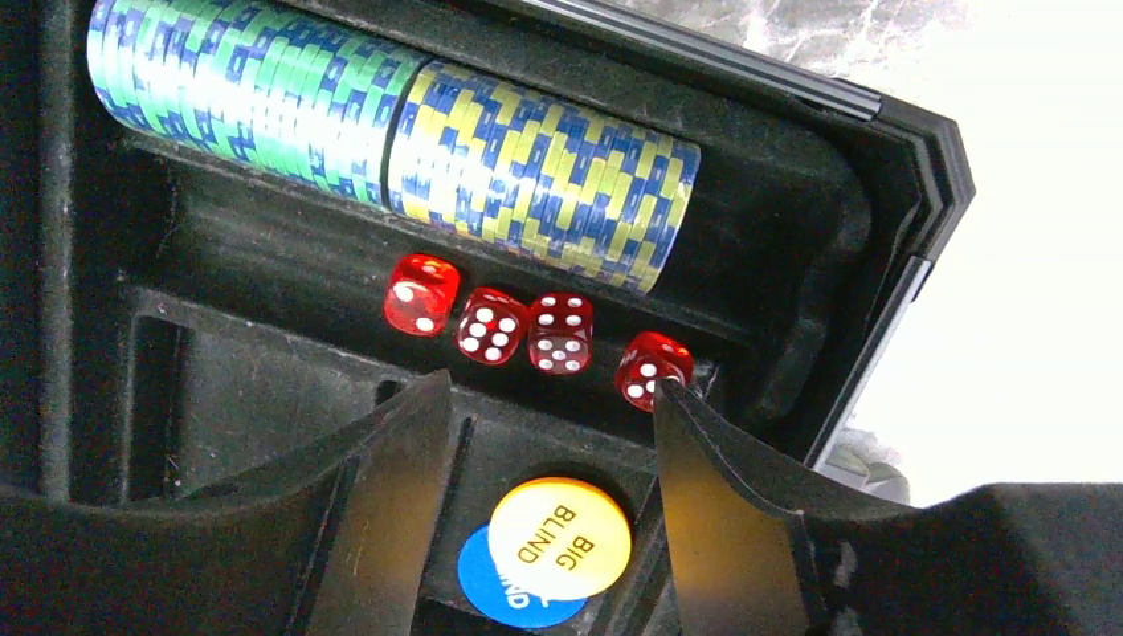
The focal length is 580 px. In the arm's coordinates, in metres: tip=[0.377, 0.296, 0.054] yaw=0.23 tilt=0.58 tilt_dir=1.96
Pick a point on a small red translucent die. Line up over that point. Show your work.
Small red translucent die: pixel (657, 358)
Going straight down, the gripper lands at: (557, 365)
Gap right in the image ≈ 0.028 m
Gap up in the image ≈ 0.003 m
Image right, in the arm's axes = (cos(yaw), sin(yaw)) = (cos(0.23), sin(0.23)) = (0.974, 0.228)
Image up, in the arm's axes = (-sin(yaw), cos(yaw)) = (-0.228, 0.974)
Move = gap right × image right + gap up × image up = 0.028 × (0.974, 0.228) + 0.003 × (-0.228, 0.974) = (0.027, 0.009) m
Goal = tip + move = (0.377, 0.296) + (0.027, 0.009) = (0.404, 0.305) m
Distance to move = √(0.027² + 0.009²) = 0.028 m
Lined up before the move (within 0.02 m)? 0.028 ≥ 0.02, so no
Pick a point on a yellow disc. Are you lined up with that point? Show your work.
Yellow disc: pixel (559, 535)
Going straight down, the gripper lands at: (557, 365)
Gap right in the image ≈ -0.001 m
Gap up in the image ≈ -0.066 m
Image right, in the arm's axes = (cos(yaw), sin(yaw)) = (cos(0.23), sin(0.23)) = (0.974, 0.228)
Image up, in the arm's axes = (-sin(yaw), cos(yaw)) = (-0.228, 0.974)
Move = gap right × image right + gap up × image up = -0.001 × (0.974, 0.228) + (-0.066) × (-0.228, 0.974) = (0.014, -0.065) m
Goal = tip + move = (0.377, 0.296) + (0.014, -0.065) = (0.391, 0.231) m
Distance to move = √(0.014² + (-0.065)²) = 0.066 m
Lined up (within 0.02 m)? 0.066 ≥ 0.02, so no
